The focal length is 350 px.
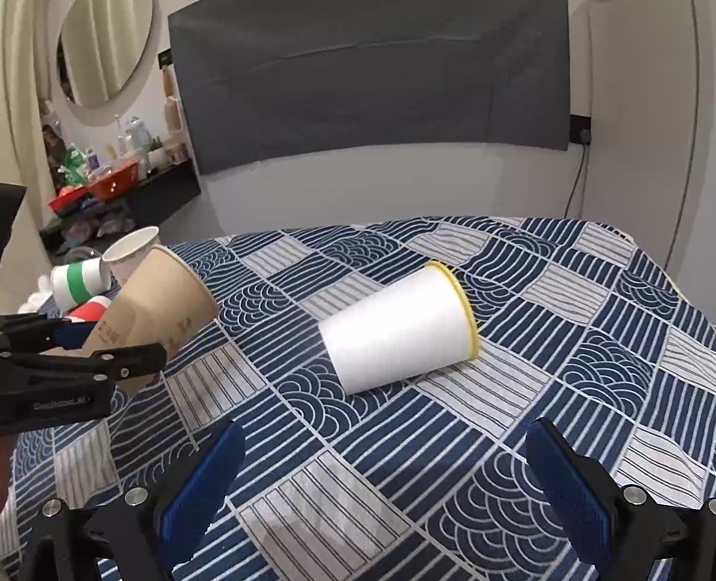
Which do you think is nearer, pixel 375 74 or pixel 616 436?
pixel 616 436

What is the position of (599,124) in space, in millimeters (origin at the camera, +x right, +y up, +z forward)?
(642, 476, 707)

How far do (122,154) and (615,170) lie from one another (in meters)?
1.54

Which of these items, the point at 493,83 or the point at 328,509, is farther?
the point at 493,83

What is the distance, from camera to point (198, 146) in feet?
3.27

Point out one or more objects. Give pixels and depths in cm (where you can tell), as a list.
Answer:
- fridge (694, 146)
- checked tablecloth (439, 458): 18.4 cm

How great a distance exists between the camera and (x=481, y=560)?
127 millimetres

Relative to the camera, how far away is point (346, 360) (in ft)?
0.67

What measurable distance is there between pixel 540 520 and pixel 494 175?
942mm

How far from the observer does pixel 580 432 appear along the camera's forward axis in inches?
6.92

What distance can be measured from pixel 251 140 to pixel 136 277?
0.91 m

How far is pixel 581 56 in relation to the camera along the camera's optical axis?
65.0 cm

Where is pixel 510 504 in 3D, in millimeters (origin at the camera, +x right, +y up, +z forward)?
(82, -115, 150)

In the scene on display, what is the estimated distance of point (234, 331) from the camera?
0.31 m

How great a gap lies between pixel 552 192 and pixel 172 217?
1296 mm

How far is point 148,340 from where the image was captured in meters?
0.18

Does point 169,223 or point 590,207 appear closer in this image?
point 590,207

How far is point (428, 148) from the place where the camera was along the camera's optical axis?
90.4 cm
